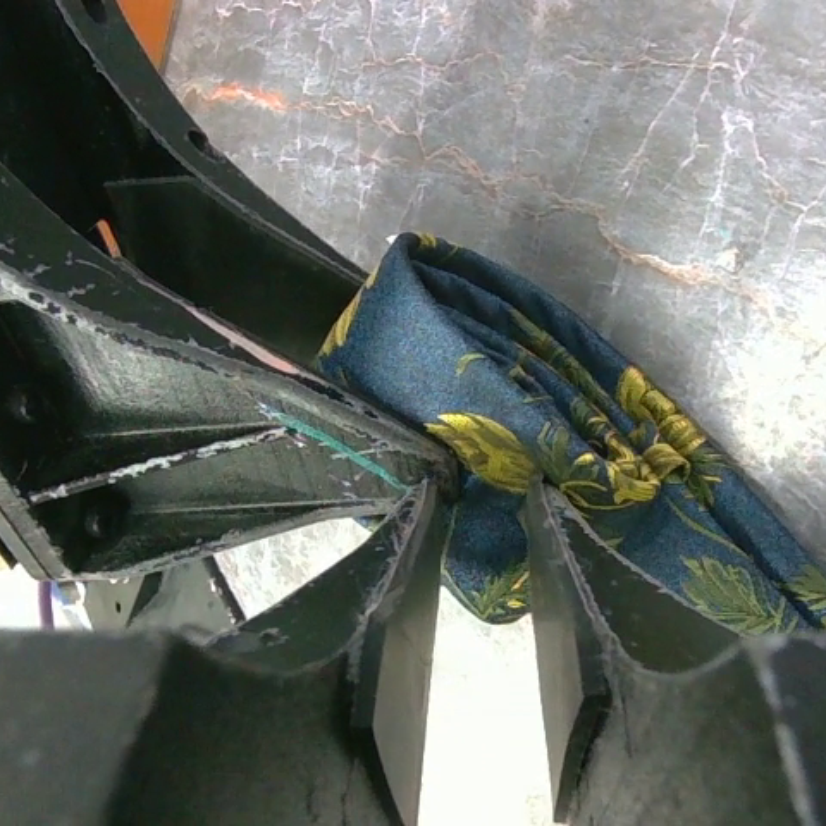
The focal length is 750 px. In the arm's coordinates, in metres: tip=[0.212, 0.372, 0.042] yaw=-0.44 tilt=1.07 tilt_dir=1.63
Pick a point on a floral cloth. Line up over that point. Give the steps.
Floral cloth: at (451, 345)
Where the gripper would land: (495, 497)
Offset right in the image ≈ -0.001 m
Offset up in the image ≈ 0.030 m
Image right, in the arm's axes = (cos(yaw), sin(yaw)) = (cos(-0.44), sin(-0.44)) = (0.905, -0.426)
Image up, in the arm's axes = (-sin(yaw), cos(yaw)) = (0.426, 0.905)
Move = offset right · image right + offset up · image up = -0.001 · (0.905, -0.426) + 0.030 · (0.426, 0.905) = (0.012, 0.028) m
New position = tip + move = (0.212, 0.372) + (0.012, 0.028) = (0.224, 0.400) m
Length of the move = √(0.012² + 0.028²) = 0.030 m
Lined up before moving (within 0.02 m)? 0.030 ≥ 0.02, so no
